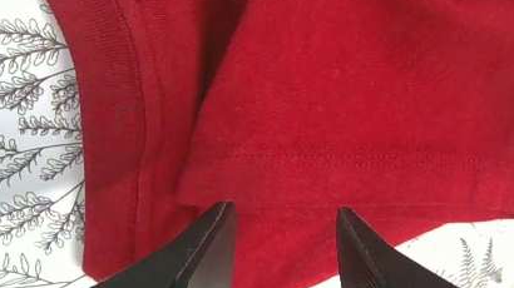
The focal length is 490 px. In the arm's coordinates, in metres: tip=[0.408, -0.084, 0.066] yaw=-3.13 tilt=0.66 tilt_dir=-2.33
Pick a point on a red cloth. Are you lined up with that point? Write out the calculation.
Red cloth: at (309, 33)
Where the gripper would land if lowered straight down: (238, 172)
Offset right in the image ≈ 0.026 m
Offset up in the image ≈ 0.048 m
Image right, in the arm's axes = (cos(yaw), sin(yaw)) = (cos(-3.13), sin(-3.13)) = (-1.000, -0.012)
Image up, in the arm's axes = (-sin(yaw), cos(yaw)) = (0.012, -1.000)
Move = offset right · image right + offset up · image up = 0.026 · (-1.000, -0.012) + 0.048 · (0.012, -1.000) = (-0.025, -0.048) m
New position = tip + move = (0.408, -0.084) + (-0.025, -0.048) = (0.383, -0.132) m
Length of the move = √((-0.025)² + (-0.048)²) = 0.054 m
Lined up (within 0.02 m)? 0.054 ≥ 0.02, so no
